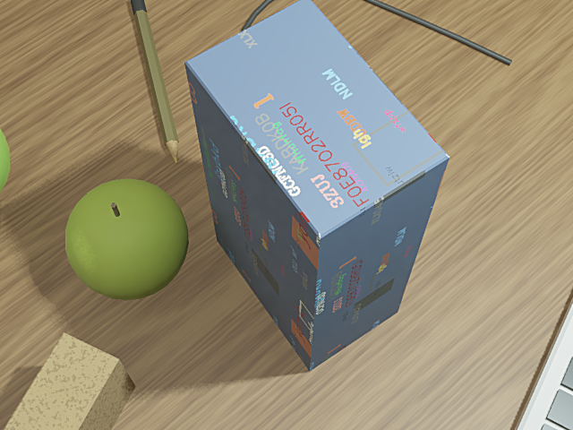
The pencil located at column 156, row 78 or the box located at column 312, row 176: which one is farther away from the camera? pencil
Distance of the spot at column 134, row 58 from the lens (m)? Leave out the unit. 0.520
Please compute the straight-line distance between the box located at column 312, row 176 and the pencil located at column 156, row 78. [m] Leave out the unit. 0.233
